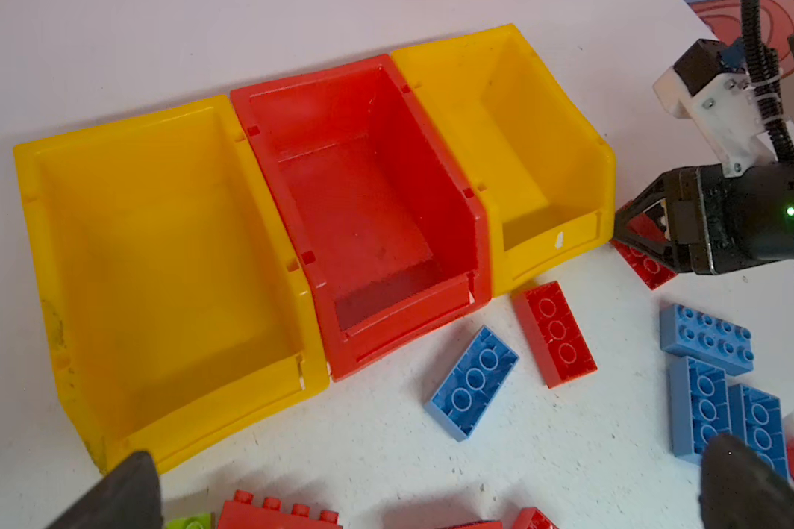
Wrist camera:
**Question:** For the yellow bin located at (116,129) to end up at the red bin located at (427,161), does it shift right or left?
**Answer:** right

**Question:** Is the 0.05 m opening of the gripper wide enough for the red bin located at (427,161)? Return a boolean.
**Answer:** false

